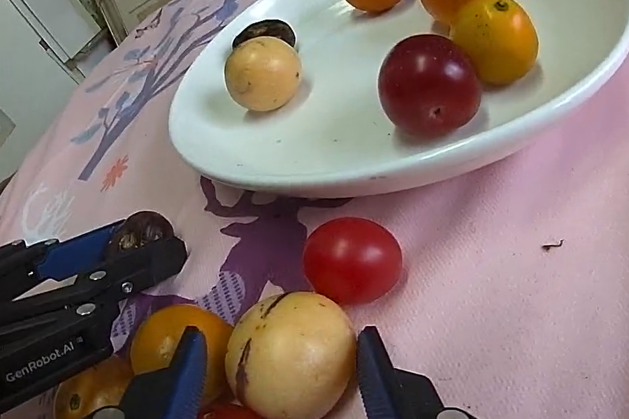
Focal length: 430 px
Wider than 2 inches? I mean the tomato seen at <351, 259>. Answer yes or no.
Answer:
no
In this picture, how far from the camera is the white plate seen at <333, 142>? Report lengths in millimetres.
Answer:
187 millimetres
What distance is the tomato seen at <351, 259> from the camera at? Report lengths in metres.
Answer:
0.127 metres
